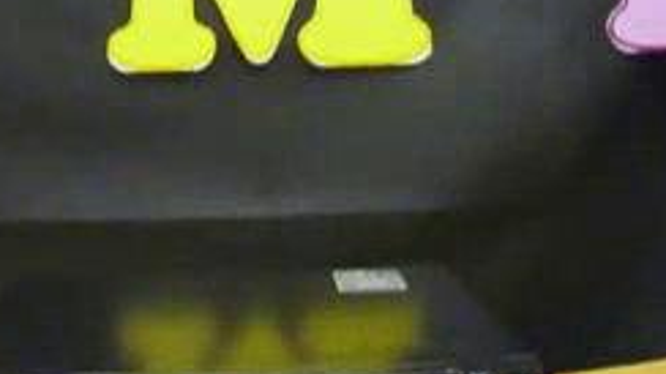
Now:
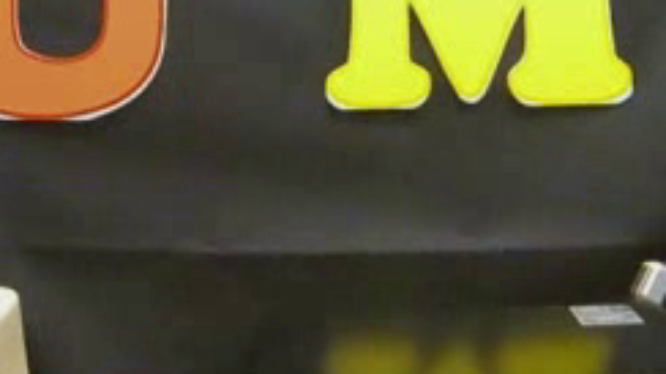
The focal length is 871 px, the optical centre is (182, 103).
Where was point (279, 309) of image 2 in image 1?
[57, 276]
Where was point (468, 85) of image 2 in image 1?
[255, 46]
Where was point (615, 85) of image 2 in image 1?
[412, 46]
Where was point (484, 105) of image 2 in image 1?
[273, 66]
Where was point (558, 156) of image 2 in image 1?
[354, 120]
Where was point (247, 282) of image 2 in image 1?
[30, 251]
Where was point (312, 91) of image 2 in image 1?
[94, 54]
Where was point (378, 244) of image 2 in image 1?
[161, 210]
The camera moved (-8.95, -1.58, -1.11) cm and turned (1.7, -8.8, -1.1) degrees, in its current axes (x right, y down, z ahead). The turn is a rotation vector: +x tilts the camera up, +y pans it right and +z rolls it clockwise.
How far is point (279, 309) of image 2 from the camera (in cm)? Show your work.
Match in image 1: (57, 276)
Lens distortion: too large to triangulate
Depth ≈ 85.5 cm
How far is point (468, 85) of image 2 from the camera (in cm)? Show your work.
Match in image 1: (255, 46)
Lens distortion: too large to triangulate
Depth ≈ 84.3 cm
